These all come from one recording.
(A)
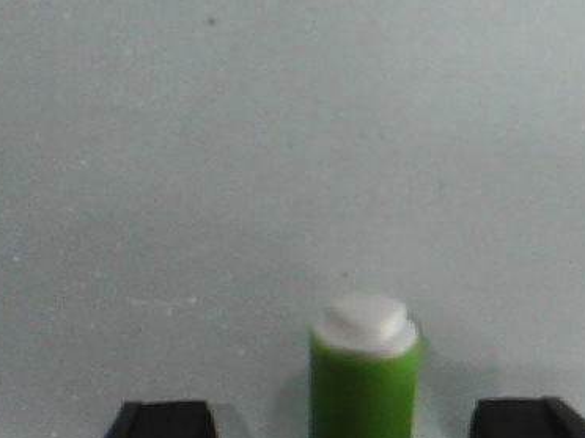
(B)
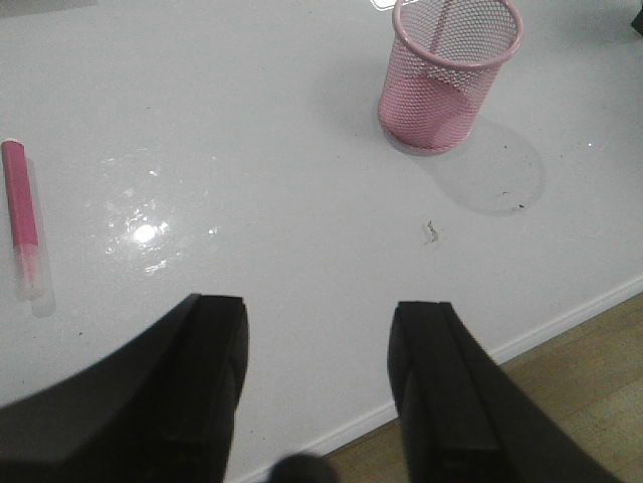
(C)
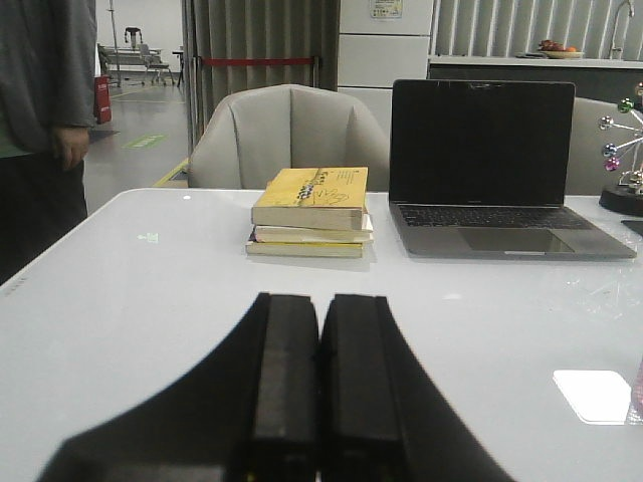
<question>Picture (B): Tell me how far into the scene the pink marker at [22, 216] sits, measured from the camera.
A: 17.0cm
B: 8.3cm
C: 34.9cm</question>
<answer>C</answer>
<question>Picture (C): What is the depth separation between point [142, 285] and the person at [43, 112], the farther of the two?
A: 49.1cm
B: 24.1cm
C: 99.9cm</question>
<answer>A</answer>
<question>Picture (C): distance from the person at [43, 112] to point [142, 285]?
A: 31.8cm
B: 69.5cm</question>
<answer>B</answer>
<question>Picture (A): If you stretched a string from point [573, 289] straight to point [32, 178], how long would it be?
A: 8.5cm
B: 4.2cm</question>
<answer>A</answer>
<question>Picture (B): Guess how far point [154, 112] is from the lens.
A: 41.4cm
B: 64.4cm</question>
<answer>A</answer>
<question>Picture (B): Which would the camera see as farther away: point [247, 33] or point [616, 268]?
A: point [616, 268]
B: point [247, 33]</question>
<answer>B</answer>
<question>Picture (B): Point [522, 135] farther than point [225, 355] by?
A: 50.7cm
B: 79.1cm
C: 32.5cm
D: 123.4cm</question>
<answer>C</answer>
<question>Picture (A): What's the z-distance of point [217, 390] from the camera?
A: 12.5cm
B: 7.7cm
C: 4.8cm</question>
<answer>A</answer>
